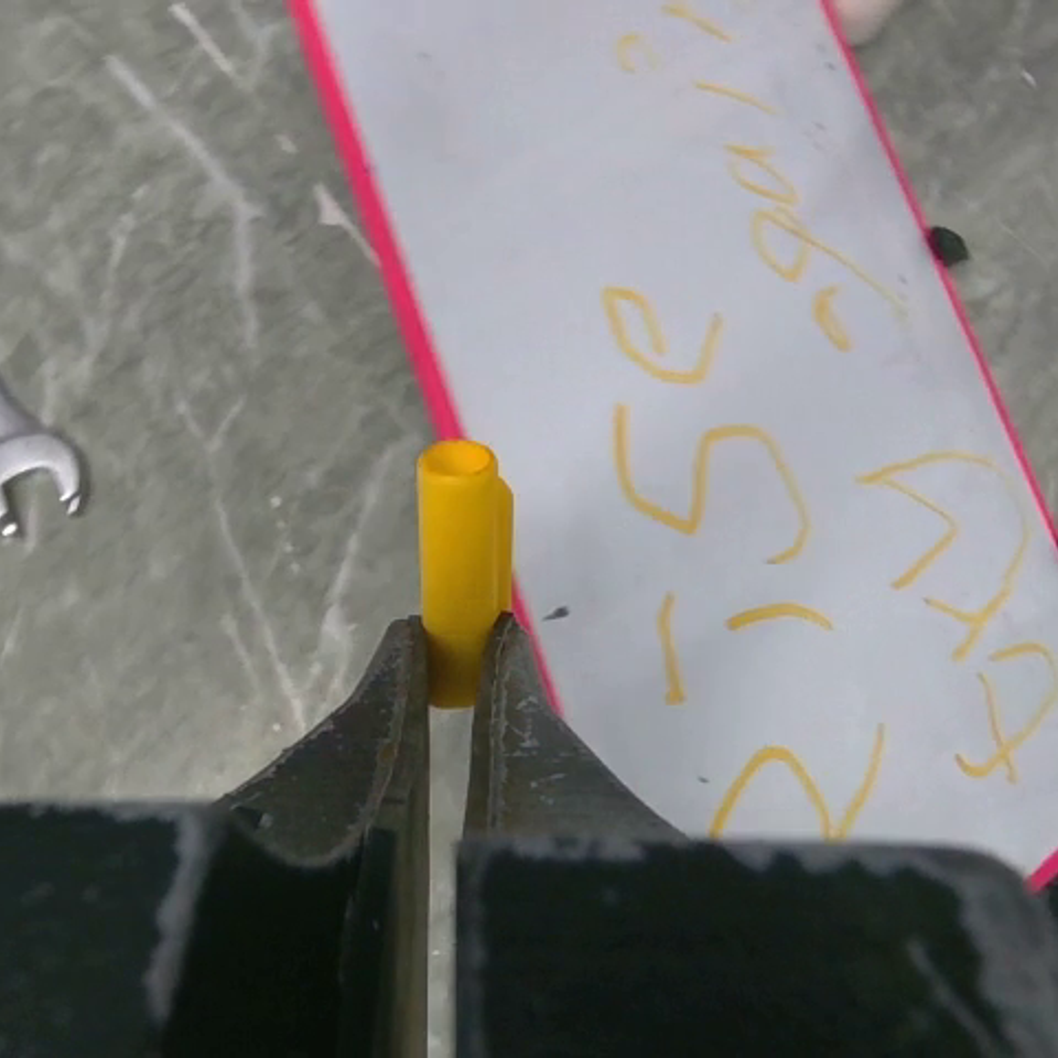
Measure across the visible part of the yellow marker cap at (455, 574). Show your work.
Physical size ≈ 1.3 cm
Edges: (422, 574), (510, 574)
Apparent size = 510 − 422 = 88 px
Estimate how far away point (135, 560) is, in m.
0.399
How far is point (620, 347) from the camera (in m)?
0.291
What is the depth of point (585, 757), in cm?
9.4
